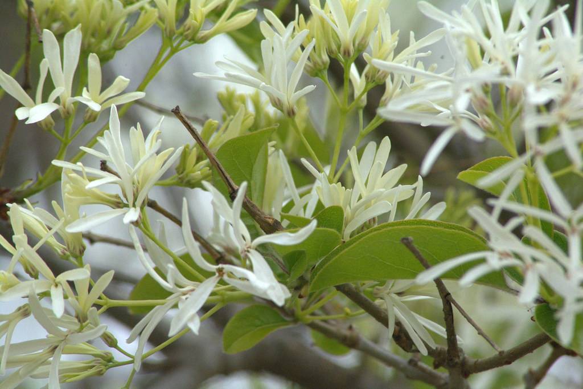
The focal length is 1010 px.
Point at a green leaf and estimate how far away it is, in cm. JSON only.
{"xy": [395, 256], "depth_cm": 26.6}
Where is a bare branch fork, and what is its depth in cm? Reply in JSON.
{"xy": [447, 319], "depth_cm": 28.1}
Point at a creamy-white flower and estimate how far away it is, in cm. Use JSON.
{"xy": [124, 170], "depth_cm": 27.3}
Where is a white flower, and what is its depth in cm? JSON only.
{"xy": [503, 258], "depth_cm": 22.4}
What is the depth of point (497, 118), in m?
0.246
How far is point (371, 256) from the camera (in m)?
0.267
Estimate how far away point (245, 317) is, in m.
0.325
